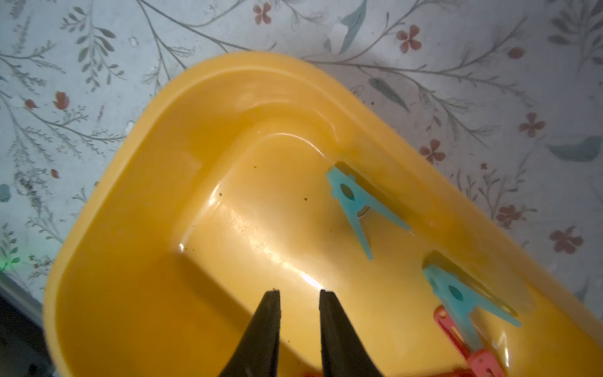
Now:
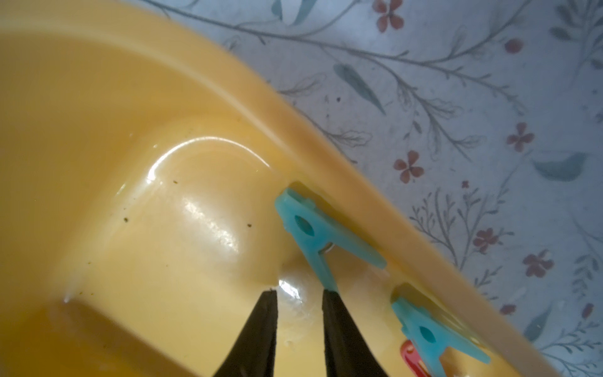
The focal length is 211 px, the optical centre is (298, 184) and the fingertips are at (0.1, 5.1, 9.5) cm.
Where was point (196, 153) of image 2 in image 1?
[269, 146]
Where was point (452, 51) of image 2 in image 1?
[462, 61]
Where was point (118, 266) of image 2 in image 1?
[212, 229]
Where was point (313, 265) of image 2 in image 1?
[355, 226]
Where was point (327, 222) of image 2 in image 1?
[365, 191]
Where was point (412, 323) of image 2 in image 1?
[442, 284]
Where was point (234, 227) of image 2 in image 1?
[293, 201]
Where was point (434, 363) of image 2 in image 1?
[465, 319]
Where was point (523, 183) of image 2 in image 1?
[540, 164]
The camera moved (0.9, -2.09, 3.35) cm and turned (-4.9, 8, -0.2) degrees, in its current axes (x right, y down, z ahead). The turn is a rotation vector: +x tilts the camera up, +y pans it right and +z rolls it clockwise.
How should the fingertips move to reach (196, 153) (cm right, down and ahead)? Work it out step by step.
Match in image 1: (269, 146)
Lens distortion: small
Corrected for the turn = (269, 146) rotated by (4.9, -8, 0.2) degrees = (237, 125)
Parallax in x = 237 - 196 = 41 px
Pixels from centre = 237 - 298 = -61 px
Depth = (focal length · move right - pixels from centre · move ahead) / parallax = (211 · 0.9 - (-61) · 3.35) / 41 = (189.9 - (-204.35)) / 41 = 394.25 / 41 = 9.6 cm
Right of the camera = (x - centre x) · depth / focal length = (196 - 298) · 9.6 / 211 = -4.6 cm
Down from the camera = (y - centre y) · depth / focal length = (153 - 184) · 9.6 / 211 = -1.4 cm
From the fingertips = (right, down, depth) - fingertips = (-4.6, -1.4, 9.6) - (0.1, 5.1, 9.5) = (-4.7, -6.5, 0.1) cm
Would closing now pinch that exact spot? no
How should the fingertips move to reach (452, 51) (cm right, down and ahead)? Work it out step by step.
Match in image 1: (462, 61)
Lens distortion: small
Corrected for the turn = (462, 61) rotated by (4.9, -8, 0.2) degrees = (426, 49)
Parallax in x = 426 - 452 = -26 px
Pixels from centre = 426 - 298 = 128 px
Depth = (focal length · move right - pixels from centre · move ahead) / parallax = (211 · 0.9 - 128 · 3.35) / (-26) = (189.9 - 428.8) / (-26) = -238.9 / (-26) = 9.2 cm
Right of the camera ≈ 6.7 cm
Down from the camera ≈ -5.4 cm
From the fingertips = (right, down, depth) - fingertips = (6.7, -5.4, 9.2) - (0.1, 5.1, 9.5) = (6.6, -10.5, -0.3) cm
Would closing now pinch that exact spot? no
